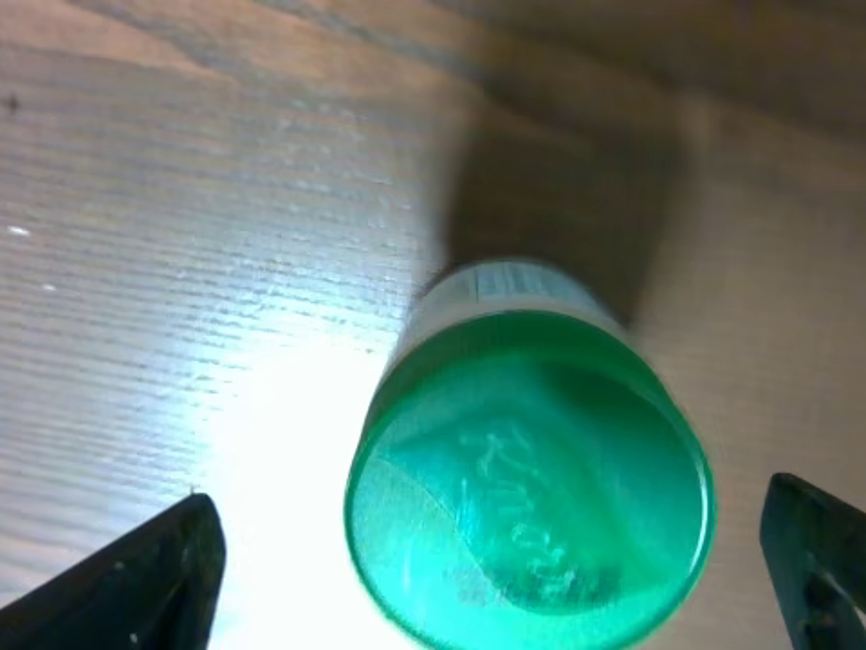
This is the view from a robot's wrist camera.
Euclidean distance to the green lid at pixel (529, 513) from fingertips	1 cm
